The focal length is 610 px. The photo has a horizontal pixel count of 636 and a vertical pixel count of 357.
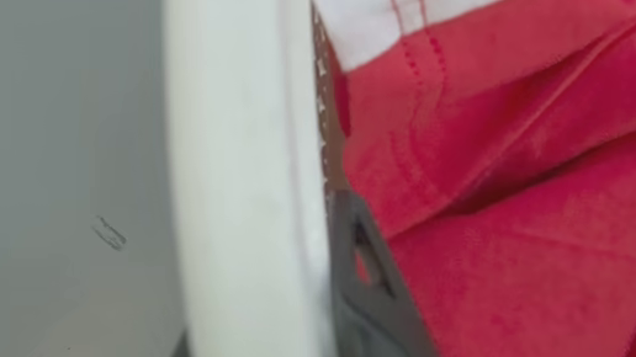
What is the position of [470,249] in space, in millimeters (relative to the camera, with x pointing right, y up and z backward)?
(29, -14, -117)

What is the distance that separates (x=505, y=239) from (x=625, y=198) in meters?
0.02

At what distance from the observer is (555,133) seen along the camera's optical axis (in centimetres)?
11.5

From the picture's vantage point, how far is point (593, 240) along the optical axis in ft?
0.37

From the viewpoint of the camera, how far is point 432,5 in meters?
0.09

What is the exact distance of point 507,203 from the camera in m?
0.12

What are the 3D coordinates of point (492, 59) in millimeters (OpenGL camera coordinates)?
(27, 19, -95)

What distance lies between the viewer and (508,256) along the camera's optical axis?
0.378 ft

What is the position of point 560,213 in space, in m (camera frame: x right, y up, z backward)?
(0.044, -0.006, -0.113)

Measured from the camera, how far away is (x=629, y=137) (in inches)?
4.53

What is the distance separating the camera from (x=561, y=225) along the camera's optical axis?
113mm

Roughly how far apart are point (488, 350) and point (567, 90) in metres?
0.05

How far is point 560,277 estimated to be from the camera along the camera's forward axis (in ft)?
0.37

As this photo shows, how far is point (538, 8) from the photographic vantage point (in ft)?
0.31
